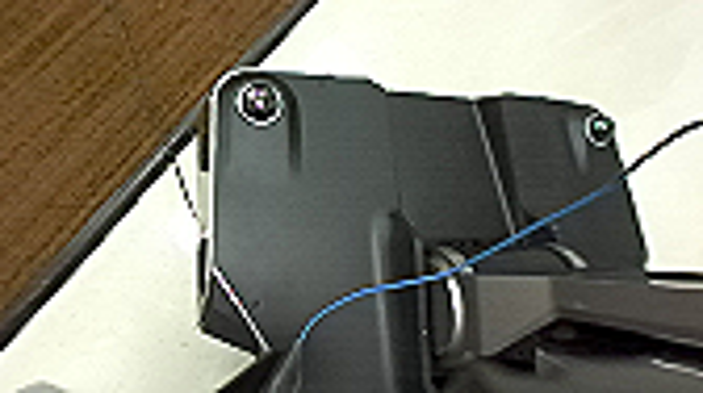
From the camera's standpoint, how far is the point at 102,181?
69.1 cm

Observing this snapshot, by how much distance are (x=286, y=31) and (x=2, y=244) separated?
2.208ft

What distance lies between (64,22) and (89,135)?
21.3cm

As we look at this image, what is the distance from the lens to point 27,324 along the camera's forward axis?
2.085ft

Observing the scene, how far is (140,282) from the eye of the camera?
68.4 cm

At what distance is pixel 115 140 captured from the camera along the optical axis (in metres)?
0.709

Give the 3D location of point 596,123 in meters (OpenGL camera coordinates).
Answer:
(0.392, 0.118, -0.607)

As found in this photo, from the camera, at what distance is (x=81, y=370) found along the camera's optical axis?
25.03 inches

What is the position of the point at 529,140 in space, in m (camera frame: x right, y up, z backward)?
(0.272, 0.087, -0.580)

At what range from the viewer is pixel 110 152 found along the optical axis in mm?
704

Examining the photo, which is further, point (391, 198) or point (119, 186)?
point (119, 186)

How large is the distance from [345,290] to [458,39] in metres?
0.774

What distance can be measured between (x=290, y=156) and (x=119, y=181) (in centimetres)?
43.5

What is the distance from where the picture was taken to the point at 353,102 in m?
0.491

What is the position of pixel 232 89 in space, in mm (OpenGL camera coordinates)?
(-139, 125, -444)

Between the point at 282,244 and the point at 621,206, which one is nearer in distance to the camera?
the point at 282,244

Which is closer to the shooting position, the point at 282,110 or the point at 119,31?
the point at 282,110

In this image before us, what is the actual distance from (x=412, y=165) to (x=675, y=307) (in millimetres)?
346

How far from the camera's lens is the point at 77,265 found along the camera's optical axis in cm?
66.7

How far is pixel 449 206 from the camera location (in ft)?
1.749

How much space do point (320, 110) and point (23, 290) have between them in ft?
1.921
